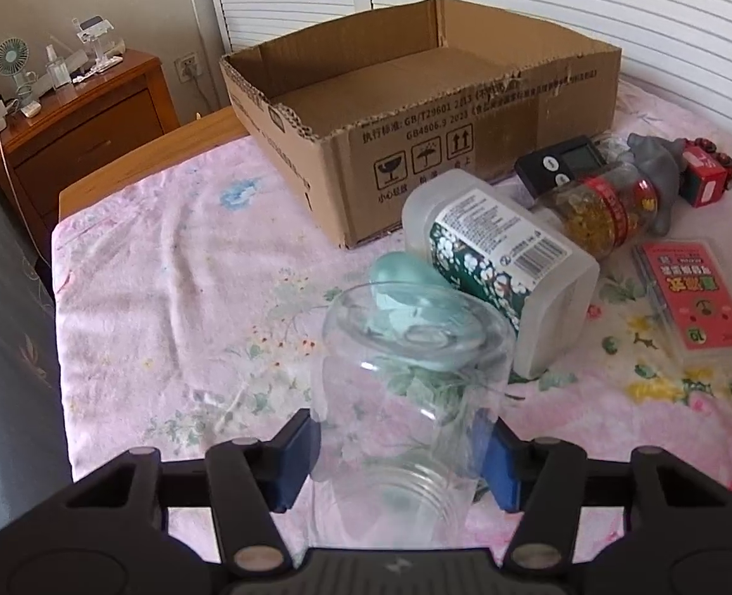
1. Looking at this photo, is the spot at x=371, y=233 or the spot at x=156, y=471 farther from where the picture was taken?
the spot at x=371, y=233
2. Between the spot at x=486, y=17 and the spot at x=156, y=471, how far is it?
465 mm
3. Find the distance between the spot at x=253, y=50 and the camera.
387 mm
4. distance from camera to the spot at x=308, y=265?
275 mm
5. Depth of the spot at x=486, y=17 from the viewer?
393 mm
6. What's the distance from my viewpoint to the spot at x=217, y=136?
415 mm
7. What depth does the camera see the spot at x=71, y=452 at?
209 mm
